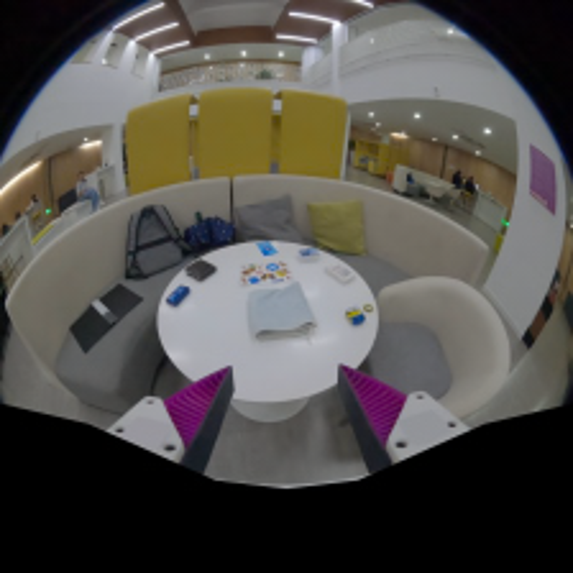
**Question:** How far back from the lens is point x=382, y=336?
A. 1.72 m
B. 0.94 m
**Answer:** B. 0.94 m

**Question:** Between point x=356, y=116 and point x=321, y=167, which is at greater depth?
A. point x=321, y=167
B. point x=356, y=116
**Answer:** B. point x=356, y=116

**Question:** distance camera point x=310, y=182
A. 0.35 m
B. 0.16 m
C. 0.74 m
D. 1.57 m
**Answer:** D. 1.57 m

